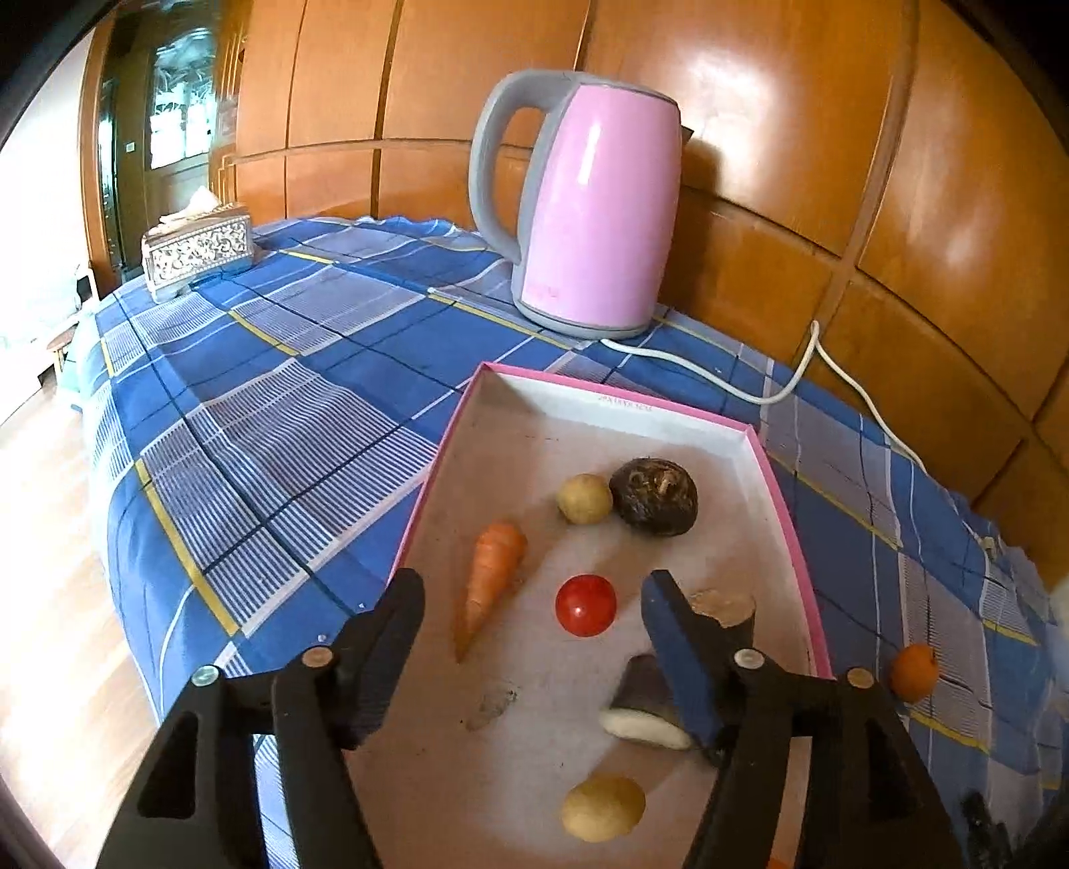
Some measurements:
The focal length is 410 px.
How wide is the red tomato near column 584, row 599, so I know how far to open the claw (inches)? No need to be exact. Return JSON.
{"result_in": 1}

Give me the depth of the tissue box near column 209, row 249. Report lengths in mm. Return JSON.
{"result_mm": 366}

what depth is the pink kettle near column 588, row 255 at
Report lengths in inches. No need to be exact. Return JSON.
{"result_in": 12}

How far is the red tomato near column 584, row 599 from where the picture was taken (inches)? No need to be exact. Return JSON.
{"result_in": 6}

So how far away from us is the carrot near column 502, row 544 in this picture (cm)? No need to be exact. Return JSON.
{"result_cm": 17}

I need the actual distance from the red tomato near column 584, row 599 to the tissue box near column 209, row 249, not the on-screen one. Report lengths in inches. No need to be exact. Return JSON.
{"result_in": 24}

